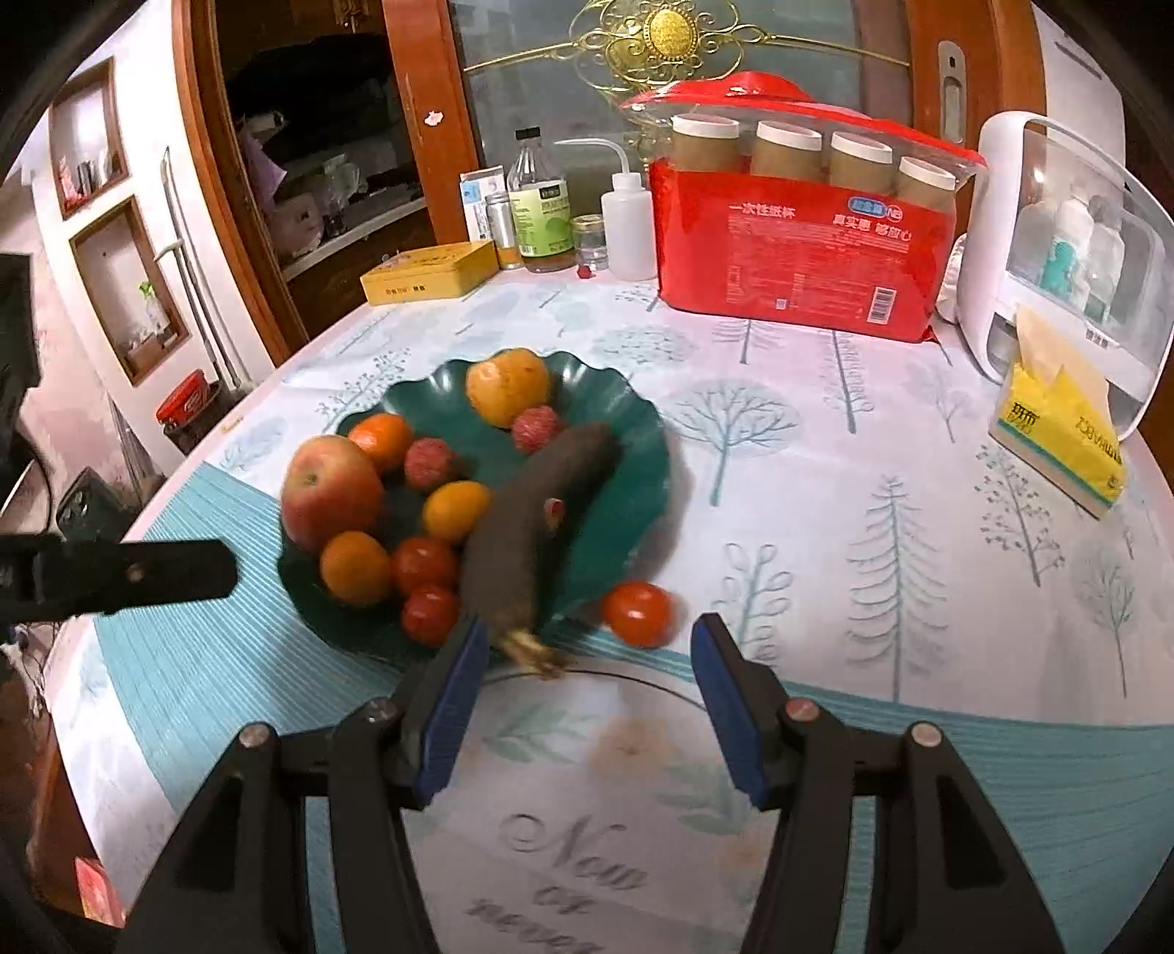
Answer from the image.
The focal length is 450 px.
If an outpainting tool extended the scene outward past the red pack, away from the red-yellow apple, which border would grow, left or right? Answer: right
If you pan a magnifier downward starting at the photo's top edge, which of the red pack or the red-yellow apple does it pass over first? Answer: the red pack
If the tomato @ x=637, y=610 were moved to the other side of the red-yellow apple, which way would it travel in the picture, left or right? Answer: left
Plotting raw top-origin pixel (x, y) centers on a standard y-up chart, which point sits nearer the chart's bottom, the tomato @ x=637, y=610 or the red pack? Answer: the red pack
